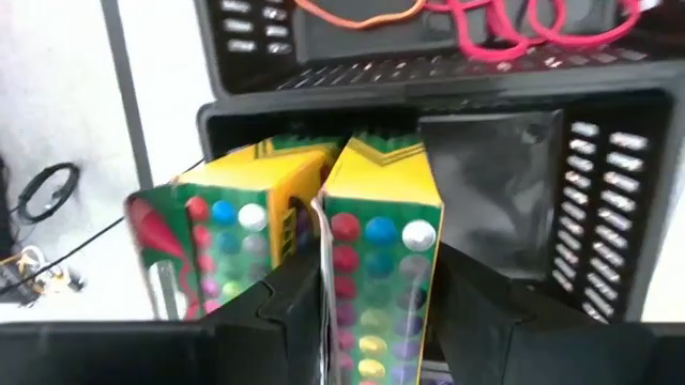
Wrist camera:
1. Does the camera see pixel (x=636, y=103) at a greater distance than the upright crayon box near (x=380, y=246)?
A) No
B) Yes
B
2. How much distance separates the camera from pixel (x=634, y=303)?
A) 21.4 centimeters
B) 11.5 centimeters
B
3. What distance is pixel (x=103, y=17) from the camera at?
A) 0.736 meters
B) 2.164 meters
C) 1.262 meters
C
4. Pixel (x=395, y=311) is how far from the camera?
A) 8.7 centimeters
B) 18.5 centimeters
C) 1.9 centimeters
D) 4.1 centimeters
A
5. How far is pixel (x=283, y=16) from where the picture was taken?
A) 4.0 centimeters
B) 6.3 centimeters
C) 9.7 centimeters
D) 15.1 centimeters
D
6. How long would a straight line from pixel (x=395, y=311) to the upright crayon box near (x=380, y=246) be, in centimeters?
1.9 centimeters
